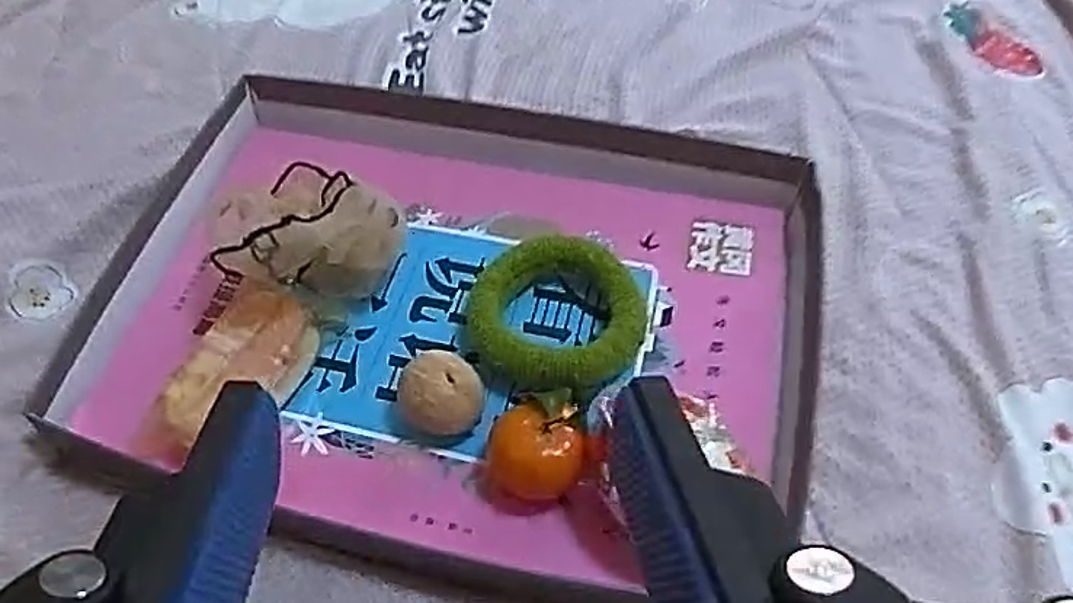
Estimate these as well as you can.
Please work out how wide the walnut at (x=438, y=395) is. Use centimetres. Roughly is fine. Digits only.
Answer:
3
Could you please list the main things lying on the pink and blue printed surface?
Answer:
Green ring, orange fruit, brown ball, beige bundle, wrapped items
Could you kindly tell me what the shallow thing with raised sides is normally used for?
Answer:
Holding or packaging things
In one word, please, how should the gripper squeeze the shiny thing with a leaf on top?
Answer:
Gently
